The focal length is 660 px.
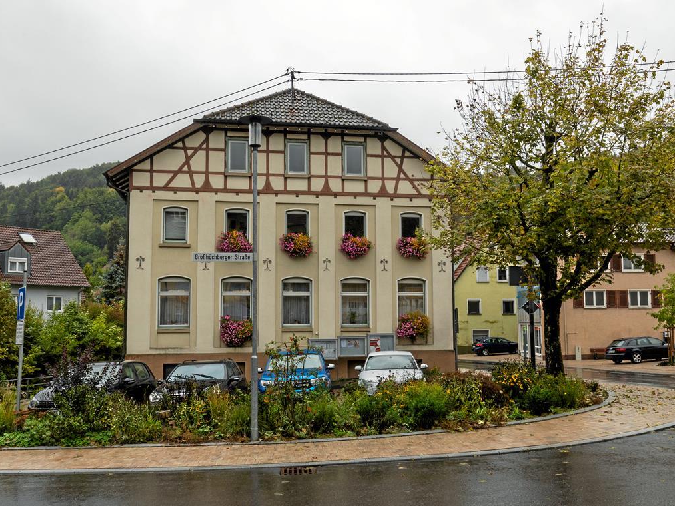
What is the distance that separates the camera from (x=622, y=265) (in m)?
41.3

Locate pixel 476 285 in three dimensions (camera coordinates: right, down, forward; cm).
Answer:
(1066, 254, 5112)

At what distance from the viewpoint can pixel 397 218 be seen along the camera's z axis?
24554 millimetres

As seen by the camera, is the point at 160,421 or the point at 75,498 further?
the point at 160,421

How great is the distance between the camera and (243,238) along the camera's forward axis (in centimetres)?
2329

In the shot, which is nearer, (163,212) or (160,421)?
(160,421)

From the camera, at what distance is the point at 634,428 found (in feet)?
40.8

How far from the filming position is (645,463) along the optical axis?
965cm

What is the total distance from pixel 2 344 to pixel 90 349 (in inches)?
560

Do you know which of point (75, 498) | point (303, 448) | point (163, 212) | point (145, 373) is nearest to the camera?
point (75, 498)

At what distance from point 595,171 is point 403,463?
31.4ft

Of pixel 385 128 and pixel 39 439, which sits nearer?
pixel 39 439

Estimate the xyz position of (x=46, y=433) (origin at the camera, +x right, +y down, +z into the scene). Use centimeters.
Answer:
(-526, 326, 1183)

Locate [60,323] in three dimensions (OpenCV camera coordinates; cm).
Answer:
(-1251, 320, 2955)

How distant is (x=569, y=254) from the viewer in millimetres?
16583

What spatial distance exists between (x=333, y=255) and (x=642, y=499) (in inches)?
668

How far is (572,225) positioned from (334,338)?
10.3 meters

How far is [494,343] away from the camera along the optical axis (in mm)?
48355

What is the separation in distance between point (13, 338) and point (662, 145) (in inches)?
818

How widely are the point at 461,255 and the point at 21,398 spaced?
48.6ft

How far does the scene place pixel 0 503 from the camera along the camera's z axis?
315 inches

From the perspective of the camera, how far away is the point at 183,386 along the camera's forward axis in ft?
42.3

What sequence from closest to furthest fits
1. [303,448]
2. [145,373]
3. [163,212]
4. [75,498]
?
[75,498] → [303,448] → [145,373] → [163,212]
